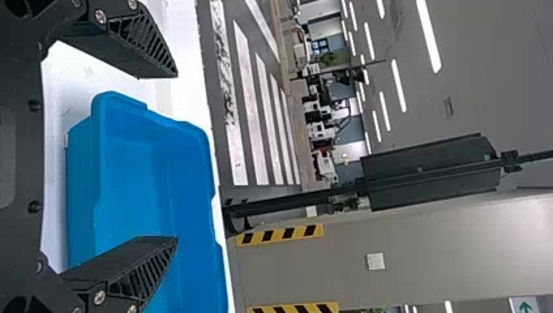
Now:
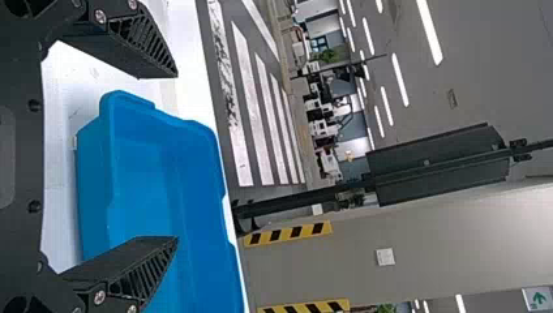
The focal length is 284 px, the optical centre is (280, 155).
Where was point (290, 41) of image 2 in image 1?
[291, 42]
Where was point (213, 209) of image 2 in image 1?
[202, 209]
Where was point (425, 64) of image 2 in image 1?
[424, 71]
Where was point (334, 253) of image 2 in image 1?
[325, 256]
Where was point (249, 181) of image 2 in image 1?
[244, 181]
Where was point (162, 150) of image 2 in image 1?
[154, 149]
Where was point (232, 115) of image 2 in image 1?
[230, 114]
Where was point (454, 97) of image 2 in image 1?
[451, 105]
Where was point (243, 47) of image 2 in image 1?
[243, 47]
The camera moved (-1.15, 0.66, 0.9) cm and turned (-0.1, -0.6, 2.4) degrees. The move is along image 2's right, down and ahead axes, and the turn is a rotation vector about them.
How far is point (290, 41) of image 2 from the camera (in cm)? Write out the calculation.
Match in image 1: (291, 42)
Lens distortion: small
Corrected for the turn = (291, 42) rotated by (0.1, 0.6, -2.4) degrees = (289, 41)
Shift in x = 289 − 290 = -1 px, too small to triangulate
Depth by eye ≈ 731.4 cm
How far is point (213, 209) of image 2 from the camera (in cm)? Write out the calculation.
Match in image 1: (202, 209)
Lens distortion: small
Corrected for the turn = (202, 209) rotated by (0.1, 0.6, -2.4) degrees = (208, 211)
Shift in x = 208 − 213 = -5 px, too small to triangulate
Depth by eye ≈ 47.7 cm
